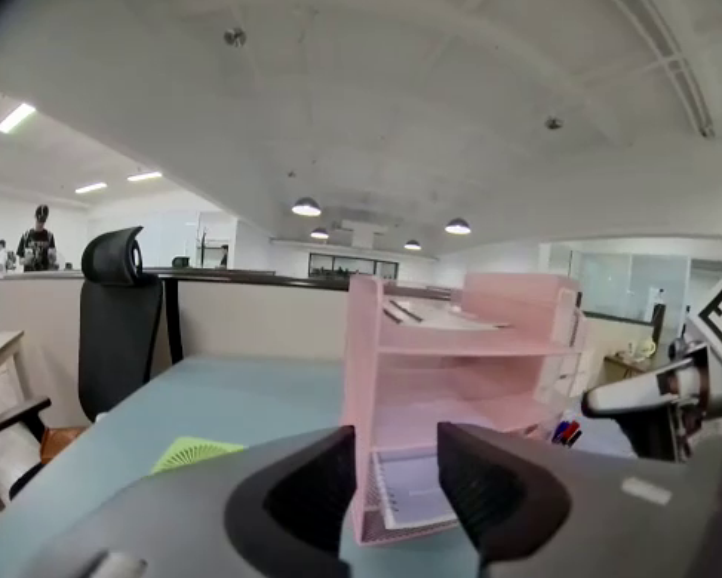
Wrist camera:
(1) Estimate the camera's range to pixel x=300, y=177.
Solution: Roughly 4.70 meters from the viewpoint.
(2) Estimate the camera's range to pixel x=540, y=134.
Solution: Roughly 2.38 meters from the viewpoint.
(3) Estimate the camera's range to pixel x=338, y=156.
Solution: Roughly 4.01 meters from the viewpoint.
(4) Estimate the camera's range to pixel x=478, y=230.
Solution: Roughly 5.00 meters from the viewpoint.
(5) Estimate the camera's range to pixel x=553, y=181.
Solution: Roughly 2.90 meters from the viewpoint.
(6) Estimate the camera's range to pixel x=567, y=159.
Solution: Roughly 2.56 meters from the viewpoint.
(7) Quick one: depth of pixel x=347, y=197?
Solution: Approximately 5.58 meters.
